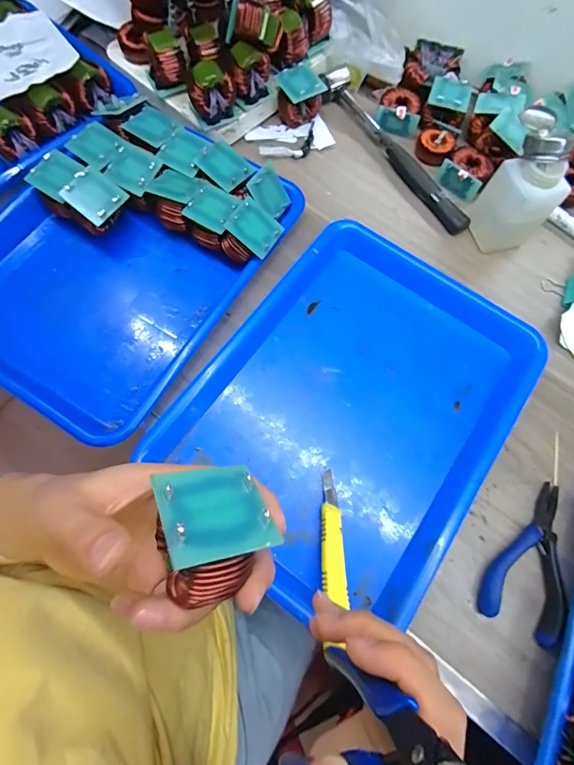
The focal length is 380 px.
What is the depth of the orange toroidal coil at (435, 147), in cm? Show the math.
Edge pixels: (414, 146), (455, 146)
Real size across the view ~ 4.9 cm
Size in pixels = 455 - 414 = 41 px
Distance from the camera = focal length * real size / size in pixels = 380 * 4.9 / 41 = 45.4 cm
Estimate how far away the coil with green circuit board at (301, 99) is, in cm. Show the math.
Edge pixels: (301, 64), (301, 125)
Real size across the view ~ 7.3 cm
Size in pixels = 125 - 64 = 61 px
Distance from the camera = focal length * real size / size in pixels = 380 * 7.3 / 61 = 45.5 cm
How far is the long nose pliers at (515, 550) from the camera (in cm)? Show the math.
Edge pixels: (547, 481), (547, 650)
Real size across the view ~ 14.1 cm
Size in pixels = 650 - 481 = 169 px
Distance from the camera = focal length * real size / size in pixels = 380 * 14.1 / 169 = 31.7 cm
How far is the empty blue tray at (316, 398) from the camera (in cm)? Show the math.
Edge pixels: (458, 282), (270, 596)
Real size across the view ~ 34.3 cm
Size in pixels = sqrt((458 - 270)**2 + (596 - 282)**2) = 366 px
Distance from the camera = focal length * real size / size in pixels = 380 * 34.3 / 366 = 35.6 cm
